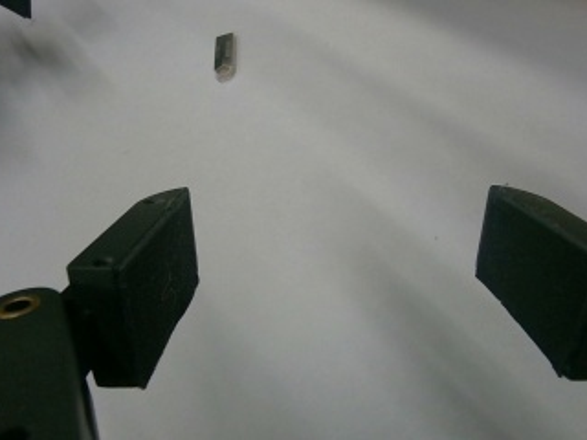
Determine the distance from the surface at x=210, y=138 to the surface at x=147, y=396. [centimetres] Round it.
13 cm
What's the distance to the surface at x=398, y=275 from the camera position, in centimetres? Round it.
16 cm
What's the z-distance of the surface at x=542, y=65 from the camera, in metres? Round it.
0.18 m
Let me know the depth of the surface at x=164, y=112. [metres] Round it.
0.25 m
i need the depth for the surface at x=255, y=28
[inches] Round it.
10 in
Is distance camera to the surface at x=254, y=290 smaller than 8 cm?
nope
